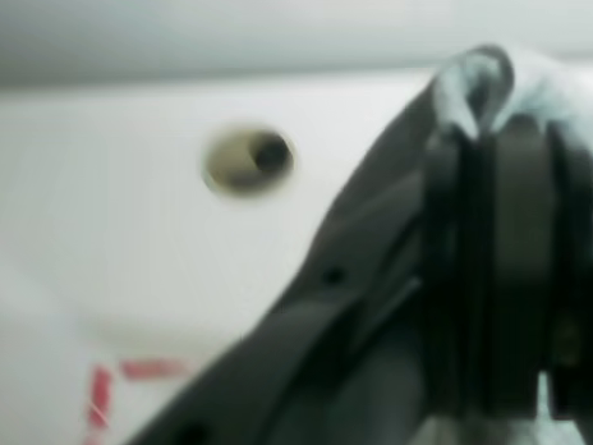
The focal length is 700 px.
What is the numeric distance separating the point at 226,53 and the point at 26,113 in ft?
0.562

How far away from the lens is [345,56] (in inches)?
22.68

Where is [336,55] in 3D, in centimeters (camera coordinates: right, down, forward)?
(3.4, -13.6, 57.8)

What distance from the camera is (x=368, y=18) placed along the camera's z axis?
544mm

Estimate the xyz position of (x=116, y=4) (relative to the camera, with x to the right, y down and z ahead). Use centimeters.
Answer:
(-12.6, -16.2, 56.9)

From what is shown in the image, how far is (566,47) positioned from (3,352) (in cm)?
45.6

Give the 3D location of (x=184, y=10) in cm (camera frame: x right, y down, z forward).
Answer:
(-7.9, -16.0, 56.6)

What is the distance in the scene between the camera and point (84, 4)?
57.4 centimetres

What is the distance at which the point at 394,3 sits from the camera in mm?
529

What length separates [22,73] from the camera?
2.093 ft

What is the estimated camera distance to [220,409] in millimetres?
71

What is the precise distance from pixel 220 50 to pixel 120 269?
0.616ft

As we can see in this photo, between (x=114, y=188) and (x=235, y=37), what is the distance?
146 millimetres

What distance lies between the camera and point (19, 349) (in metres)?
0.514

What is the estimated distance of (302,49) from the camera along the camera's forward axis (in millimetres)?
578

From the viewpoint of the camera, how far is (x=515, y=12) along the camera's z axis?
51.7 cm

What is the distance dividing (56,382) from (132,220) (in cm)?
12.1

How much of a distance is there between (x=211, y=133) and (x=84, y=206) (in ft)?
0.339
